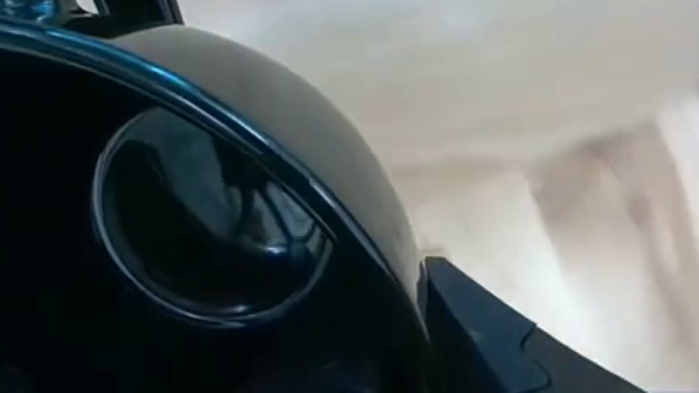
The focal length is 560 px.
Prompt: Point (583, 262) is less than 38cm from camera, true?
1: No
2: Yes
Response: 2

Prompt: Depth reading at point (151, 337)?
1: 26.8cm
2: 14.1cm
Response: 2

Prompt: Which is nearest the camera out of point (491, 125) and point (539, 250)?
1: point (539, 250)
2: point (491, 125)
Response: 2

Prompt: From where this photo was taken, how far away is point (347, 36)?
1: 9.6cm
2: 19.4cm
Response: 2

